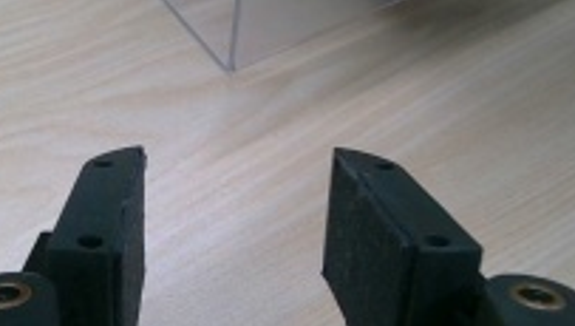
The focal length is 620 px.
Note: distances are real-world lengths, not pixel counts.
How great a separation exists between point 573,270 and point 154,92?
0.14 metres

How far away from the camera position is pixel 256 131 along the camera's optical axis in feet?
0.68

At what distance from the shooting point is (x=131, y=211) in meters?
0.09

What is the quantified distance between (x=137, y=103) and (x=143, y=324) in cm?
8.0

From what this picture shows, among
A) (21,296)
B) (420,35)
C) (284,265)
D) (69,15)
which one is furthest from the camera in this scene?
(420,35)

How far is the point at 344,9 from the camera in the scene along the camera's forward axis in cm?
23.8

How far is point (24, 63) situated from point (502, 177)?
0.548 feet

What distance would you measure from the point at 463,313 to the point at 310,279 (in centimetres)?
9.7

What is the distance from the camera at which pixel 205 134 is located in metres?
0.20

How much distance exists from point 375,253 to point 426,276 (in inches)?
0.46

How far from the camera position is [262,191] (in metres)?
0.19

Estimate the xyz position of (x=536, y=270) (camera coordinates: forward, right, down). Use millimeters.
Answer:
(191, 72, 32)

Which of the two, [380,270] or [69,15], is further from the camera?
[69,15]

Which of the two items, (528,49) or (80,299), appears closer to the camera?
(80,299)

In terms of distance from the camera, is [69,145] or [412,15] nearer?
[69,145]

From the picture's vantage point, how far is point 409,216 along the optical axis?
88mm

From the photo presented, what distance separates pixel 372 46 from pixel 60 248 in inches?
7.32

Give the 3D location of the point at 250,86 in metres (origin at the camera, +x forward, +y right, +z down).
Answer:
(0.219, -0.014, -0.027)

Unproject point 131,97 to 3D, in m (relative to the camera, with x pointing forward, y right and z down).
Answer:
(0.207, -0.054, -0.022)

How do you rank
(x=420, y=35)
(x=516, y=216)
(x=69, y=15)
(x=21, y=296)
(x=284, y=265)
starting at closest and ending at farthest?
(x=21, y=296) → (x=284, y=265) → (x=516, y=216) → (x=69, y=15) → (x=420, y=35)

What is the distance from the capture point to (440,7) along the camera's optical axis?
0.26m

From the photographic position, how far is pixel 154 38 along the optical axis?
22.7 cm

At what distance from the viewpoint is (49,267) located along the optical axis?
7.5 cm
